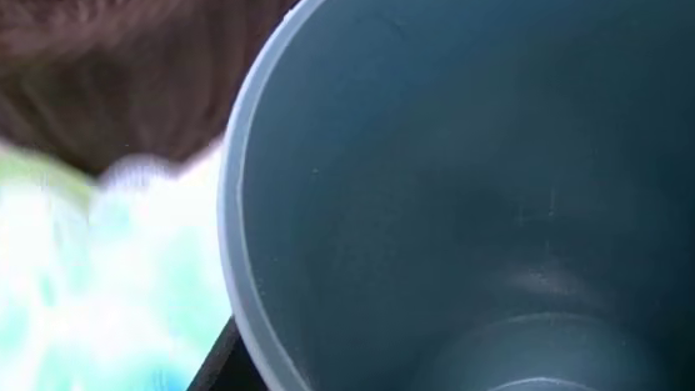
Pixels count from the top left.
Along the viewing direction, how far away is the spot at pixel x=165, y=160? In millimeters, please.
About 371 millimeters from the camera.

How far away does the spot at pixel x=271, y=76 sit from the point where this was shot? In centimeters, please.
Around 8.2 centimeters.

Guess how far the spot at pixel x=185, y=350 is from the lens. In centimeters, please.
Maybe 17.0 centimeters.

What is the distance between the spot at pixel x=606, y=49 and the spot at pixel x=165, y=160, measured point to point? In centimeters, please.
I'd say 28.7 centimeters.

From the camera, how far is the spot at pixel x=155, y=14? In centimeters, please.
Close to 29.5 centimeters.

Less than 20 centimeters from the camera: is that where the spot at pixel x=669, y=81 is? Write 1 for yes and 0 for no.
1

